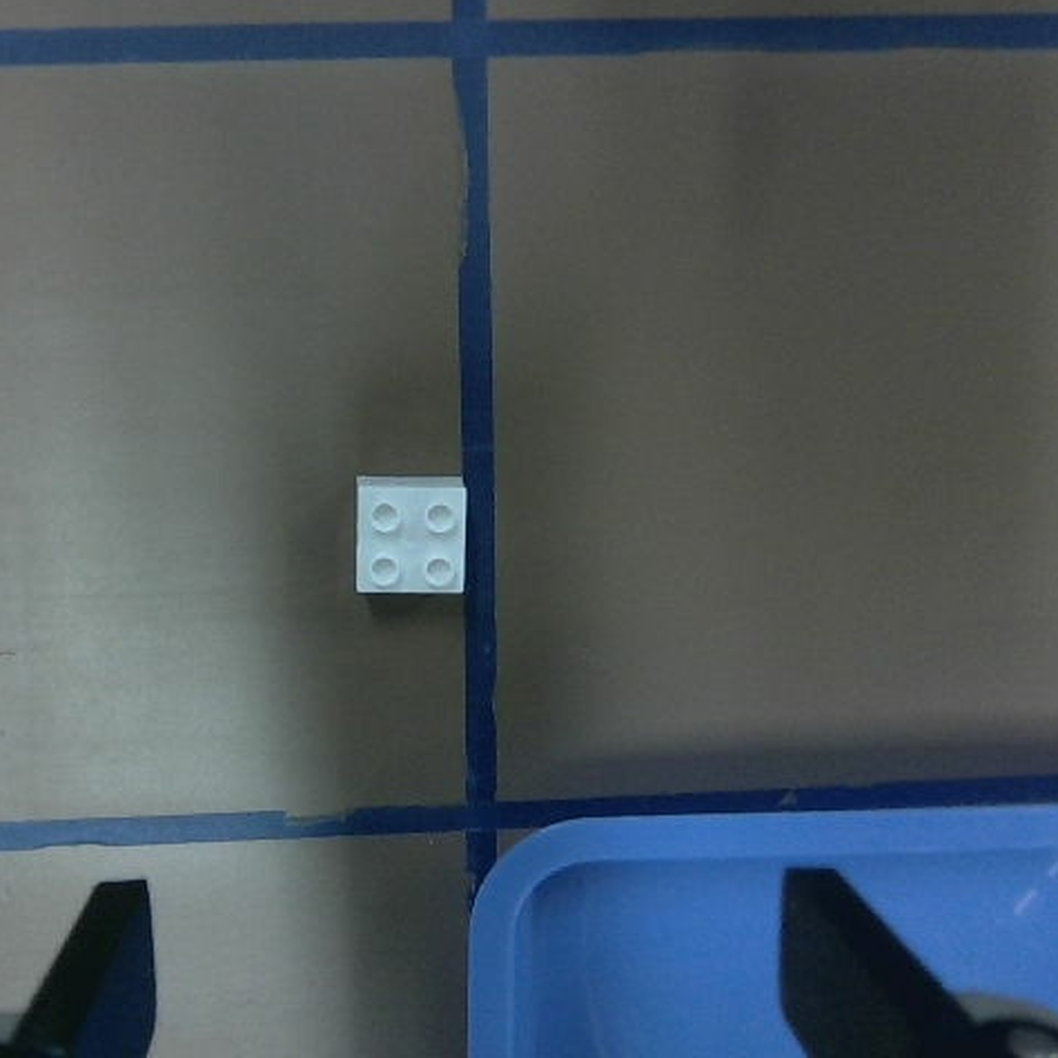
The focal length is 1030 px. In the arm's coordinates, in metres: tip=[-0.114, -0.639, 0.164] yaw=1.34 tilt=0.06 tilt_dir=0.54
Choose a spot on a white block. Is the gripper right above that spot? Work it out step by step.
White block: at (408, 517)
Where the gripper would land: (398, 627)
Error right in the image ≈ 0.003 m
Error up in the image ≈ 0.038 m
Image right, in the arm's axes = (cos(yaw), sin(yaw)) = (cos(1.34), sin(1.34)) = (0.229, 0.973)
Image up, in the arm's axes = (-sin(yaw), cos(yaw)) = (-0.973, 0.229)
Move = error right × image right + error up × image up = 0.003 × (0.229, 0.973) + 0.038 × (-0.973, 0.229) = (-0.036, 0.012) m
Target = tip + move = (-0.114, -0.639) + (-0.036, 0.012) = (-0.150, -0.627) m
Length of the move = √((-0.036)² + 0.012²) = 0.038 m
Lined up (within 0.02 m)? 0.038 ≥ 0.02, so no
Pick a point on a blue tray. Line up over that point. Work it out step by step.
Blue tray: at (622, 934)
Where the gripper would land: (398, 627)
Error right in the image ≈ 0.074 m
Error up in the image ≈ -0.109 m
Image right, in the arm's axes = (cos(yaw), sin(yaw)) = (cos(1.34), sin(1.34)) = (0.229, 0.973)
Image up, in the arm's axes = (-sin(yaw), cos(yaw)) = (-0.973, 0.229)
Move = error right × image right + error up × image up = 0.074 × (0.229, 0.973) + (-0.109) × (-0.973, 0.229) = (0.123, 0.047) m
Target = tip + move = (-0.114, -0.639) + (0.123, 0.047) = (0.009, -0.592) m
Length of the move = √(0.123² + 0.047²) = 0.132 m
Lined up before the move (within 0.02 m)? 0.132 ≥ 0.02, so no
